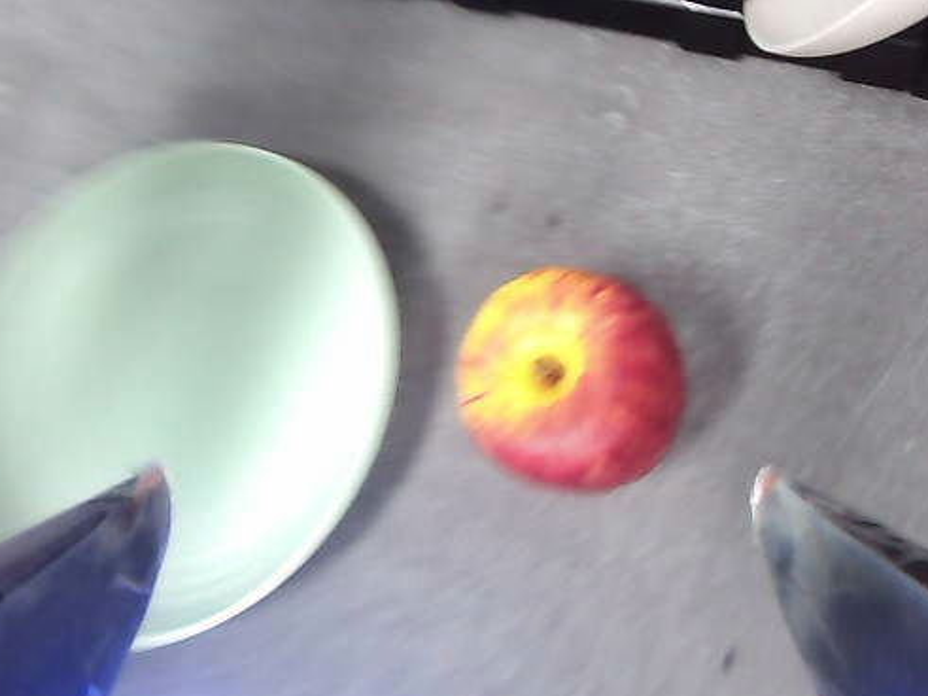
How far should the jaws open to grab the apple? Answer in a sentence. -> The real-world width of the apple is close to 7.0 cm.
distance from camera to the apple? Answer in a sentence. -> The apple has a depth from the camera of 24.9 cm.
Between the apple at [571, 377] and the green plate at [161, 377], how far is it? Answer in a sentence. -> The green plate and the apple sit about 19.6 cm from each other.
